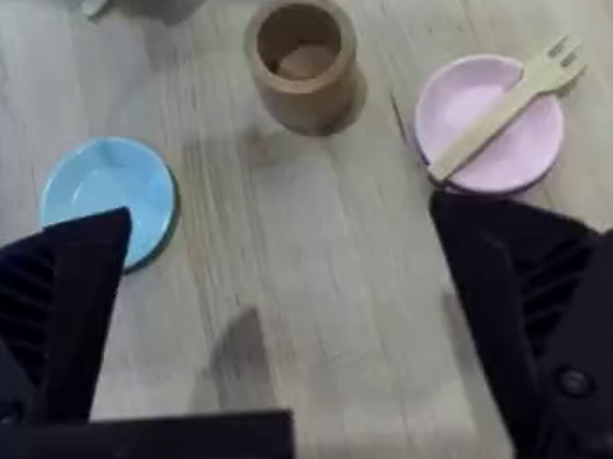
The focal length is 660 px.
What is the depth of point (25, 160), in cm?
40.0
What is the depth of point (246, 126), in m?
0.389
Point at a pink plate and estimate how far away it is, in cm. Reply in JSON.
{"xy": [466, 86], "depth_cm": 37.4}
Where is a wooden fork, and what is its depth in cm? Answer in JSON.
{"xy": [558, 67], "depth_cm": 35.8}
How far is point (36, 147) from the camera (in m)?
0.402
